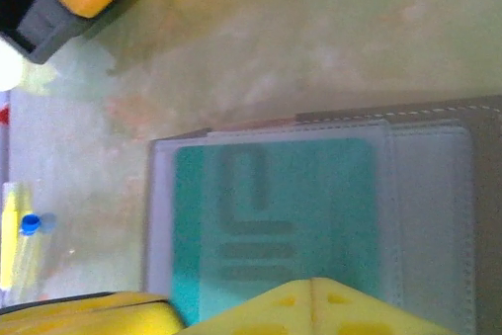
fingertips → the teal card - 3cm
